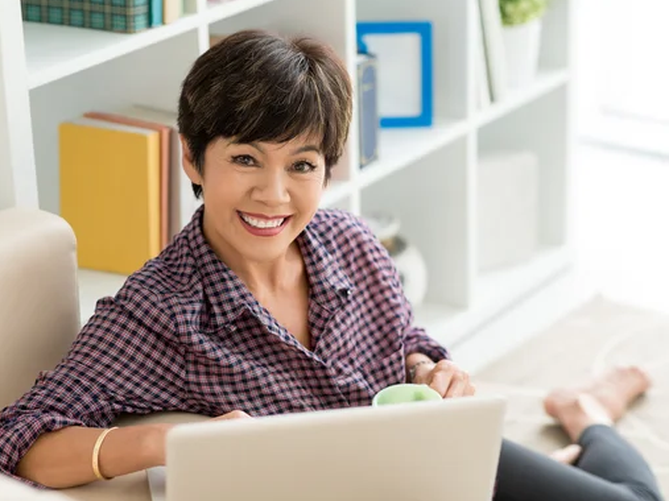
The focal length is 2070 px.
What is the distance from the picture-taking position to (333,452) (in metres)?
2.14

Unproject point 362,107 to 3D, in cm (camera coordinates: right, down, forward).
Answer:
(6, -31, 443)

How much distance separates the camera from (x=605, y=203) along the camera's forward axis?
6500mm

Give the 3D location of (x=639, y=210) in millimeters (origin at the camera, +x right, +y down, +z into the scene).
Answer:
(946, -125, 6407)

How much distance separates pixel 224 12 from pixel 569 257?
7.58ft

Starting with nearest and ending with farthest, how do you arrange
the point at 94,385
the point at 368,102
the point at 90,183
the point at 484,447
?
the point at 484,447 < the point at 94,385 < the point at 90,183 < the point at 368,102

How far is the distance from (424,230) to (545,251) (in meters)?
0.75

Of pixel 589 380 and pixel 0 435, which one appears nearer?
pixel 0 435

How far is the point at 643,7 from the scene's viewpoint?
719 cm

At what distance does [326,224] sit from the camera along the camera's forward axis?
10.5 ft

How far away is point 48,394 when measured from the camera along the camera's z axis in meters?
2.67

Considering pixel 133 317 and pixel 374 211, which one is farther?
pixel 374 211

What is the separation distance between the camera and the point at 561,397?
14.7ft

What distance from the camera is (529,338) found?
17.0 ft

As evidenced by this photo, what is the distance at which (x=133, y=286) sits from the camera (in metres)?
2.79

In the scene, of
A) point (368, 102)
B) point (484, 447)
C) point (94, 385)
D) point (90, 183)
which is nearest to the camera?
point (484, 447)

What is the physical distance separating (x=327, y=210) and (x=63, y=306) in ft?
1.72

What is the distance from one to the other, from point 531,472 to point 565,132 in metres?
2.18

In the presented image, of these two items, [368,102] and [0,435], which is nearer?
[0,435]

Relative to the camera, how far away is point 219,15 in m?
3.68

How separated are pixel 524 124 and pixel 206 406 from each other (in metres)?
2.98

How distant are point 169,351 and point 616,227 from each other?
3606mm

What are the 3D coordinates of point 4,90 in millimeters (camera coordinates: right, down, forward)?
(-482, -234, 3021)
